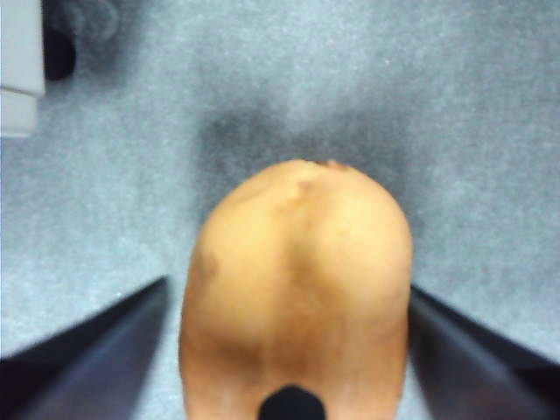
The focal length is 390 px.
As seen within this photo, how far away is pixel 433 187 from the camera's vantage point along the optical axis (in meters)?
0.136

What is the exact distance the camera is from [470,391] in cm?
8.8

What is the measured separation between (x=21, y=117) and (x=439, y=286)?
5.56 inches

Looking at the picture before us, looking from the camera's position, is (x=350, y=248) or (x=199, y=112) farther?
(x=199, y=112)

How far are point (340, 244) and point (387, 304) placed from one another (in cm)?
1.8

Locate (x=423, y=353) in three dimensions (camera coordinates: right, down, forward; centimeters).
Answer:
(3.7, 3.9, 10.8)

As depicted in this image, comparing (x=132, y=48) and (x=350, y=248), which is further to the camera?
(x=132, y=48)

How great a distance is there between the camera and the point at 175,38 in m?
0.143

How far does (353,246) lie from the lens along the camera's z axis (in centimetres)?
8.9

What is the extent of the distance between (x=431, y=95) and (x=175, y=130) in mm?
91

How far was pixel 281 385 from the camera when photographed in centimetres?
8.4

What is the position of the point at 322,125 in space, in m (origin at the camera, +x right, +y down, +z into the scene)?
(0.012, -0.029, 0.139)

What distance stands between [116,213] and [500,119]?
5.58 inches

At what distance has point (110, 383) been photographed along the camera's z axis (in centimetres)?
8.9

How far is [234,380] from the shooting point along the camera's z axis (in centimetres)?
8.7

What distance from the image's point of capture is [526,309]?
136 millimetres

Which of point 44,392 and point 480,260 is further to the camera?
point 480,260

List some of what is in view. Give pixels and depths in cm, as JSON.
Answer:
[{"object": "orange-brown potato", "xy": [297, 280], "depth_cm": 8.7}]
